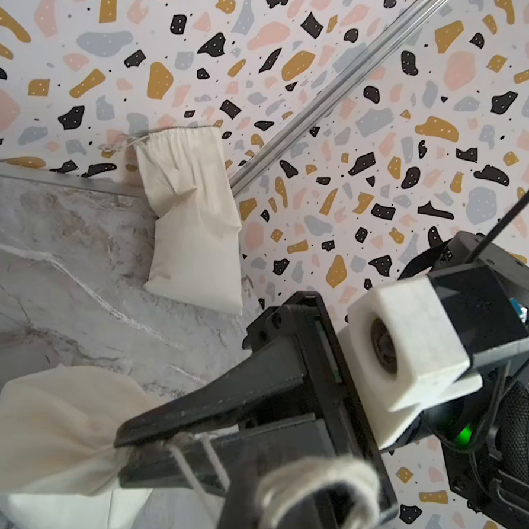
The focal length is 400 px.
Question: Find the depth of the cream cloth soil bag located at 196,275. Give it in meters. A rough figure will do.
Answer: Somewhere near 0.61 m.

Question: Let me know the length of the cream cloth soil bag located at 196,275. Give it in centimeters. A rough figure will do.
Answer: 28 cm or so.

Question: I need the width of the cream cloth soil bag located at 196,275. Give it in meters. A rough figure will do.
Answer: 0.14 m or so.

